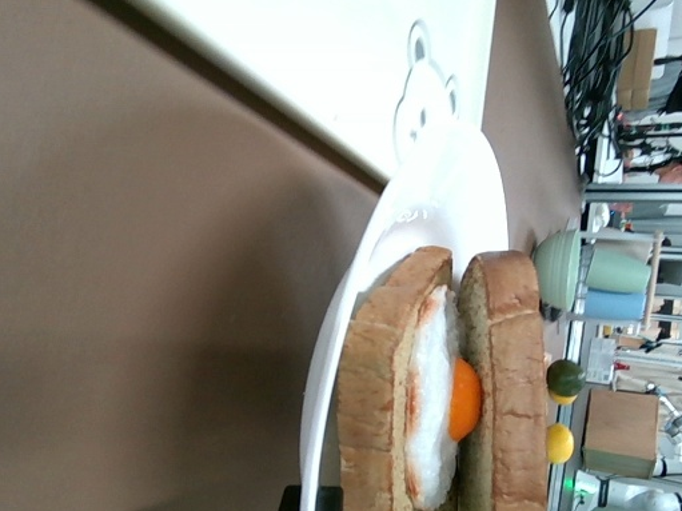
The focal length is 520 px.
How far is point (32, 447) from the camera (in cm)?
13.3
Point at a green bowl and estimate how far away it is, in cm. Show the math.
Position in the image: (558, 254)
Endpoints: (556, 232), (556, 307)
Size in pixels = 307 − 232 = 75 px
Actual size ≈ 10.7 cm
Depth = focal length × actual size / size in pixels = 520 × 10.7 / 75 = 74.2 cm
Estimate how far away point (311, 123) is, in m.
0.221
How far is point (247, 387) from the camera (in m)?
0.209
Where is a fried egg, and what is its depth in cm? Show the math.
Position in the image: (430, 448)
Endpoints: (430, 510), (433, 291)
Size in pixels = √((433 − 430)² + (510 − 291)²) = 219 px
Actual size ≈ 8.3 cm
Depth = focal length × actual size / size in pixels = 520 × 8.3 / 219 = 19.7 cm
